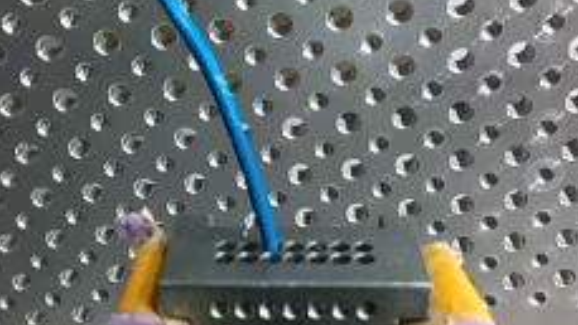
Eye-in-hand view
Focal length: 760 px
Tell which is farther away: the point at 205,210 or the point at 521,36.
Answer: the point at 205,210
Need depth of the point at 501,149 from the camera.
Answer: 278 mm
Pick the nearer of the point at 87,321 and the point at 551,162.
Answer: the point at 551,162
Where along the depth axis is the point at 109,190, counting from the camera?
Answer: 290 mm
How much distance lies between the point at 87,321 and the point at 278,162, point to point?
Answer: 115 mm
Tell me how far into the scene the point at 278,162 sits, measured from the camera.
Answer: 283 mm
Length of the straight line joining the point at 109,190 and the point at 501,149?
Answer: 147 mm
